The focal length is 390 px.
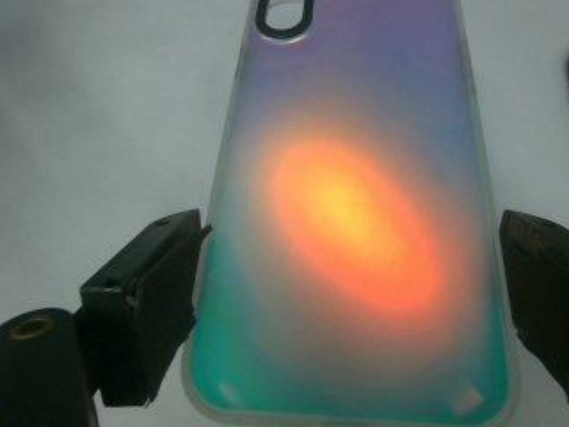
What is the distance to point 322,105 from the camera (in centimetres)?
10.3

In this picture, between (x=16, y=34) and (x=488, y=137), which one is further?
(x=16, y=34)

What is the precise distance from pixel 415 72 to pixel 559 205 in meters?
0.09

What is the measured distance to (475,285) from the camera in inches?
3.25

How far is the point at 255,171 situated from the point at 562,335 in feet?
0.24

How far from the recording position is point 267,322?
85 millimetres

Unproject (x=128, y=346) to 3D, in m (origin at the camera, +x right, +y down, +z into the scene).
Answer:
(-0.026, 0.022, 0.066)

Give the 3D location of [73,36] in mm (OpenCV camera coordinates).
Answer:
(-104, -88, 197)

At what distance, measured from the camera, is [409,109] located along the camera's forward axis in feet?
0.33

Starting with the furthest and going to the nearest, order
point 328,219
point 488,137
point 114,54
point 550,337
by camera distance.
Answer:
1. point 114,54
2. point 488,137
3. point 328,219
4. point 550,337

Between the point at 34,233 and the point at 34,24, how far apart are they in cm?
11.5

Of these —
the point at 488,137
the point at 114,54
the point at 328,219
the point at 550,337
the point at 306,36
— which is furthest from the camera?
the point at 114,54

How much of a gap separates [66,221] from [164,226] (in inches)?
3.85

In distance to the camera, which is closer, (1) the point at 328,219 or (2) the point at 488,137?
(1) the point at 328,219

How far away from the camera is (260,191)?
96mm

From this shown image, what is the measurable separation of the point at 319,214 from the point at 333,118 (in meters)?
0.03

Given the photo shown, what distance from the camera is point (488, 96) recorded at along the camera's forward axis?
162 millimetres

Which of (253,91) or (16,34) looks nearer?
(253,91)

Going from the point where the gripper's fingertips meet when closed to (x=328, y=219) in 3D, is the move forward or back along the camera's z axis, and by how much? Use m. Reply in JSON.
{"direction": "back", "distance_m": 0.020}

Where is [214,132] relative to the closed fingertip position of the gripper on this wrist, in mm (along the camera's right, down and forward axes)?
(-46, -41, 57)

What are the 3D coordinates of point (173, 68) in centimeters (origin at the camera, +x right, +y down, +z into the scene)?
(-5.2, -6.8, 18.3)

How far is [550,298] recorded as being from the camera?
0.07 meters

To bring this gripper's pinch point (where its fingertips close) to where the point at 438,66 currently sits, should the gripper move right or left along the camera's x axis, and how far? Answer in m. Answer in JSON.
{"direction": "right", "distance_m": 0.028}

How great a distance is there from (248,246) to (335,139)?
35mm

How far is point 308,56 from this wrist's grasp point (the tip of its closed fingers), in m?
0.05

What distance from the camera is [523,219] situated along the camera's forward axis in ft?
0.26

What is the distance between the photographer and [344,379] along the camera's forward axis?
3.12 inches
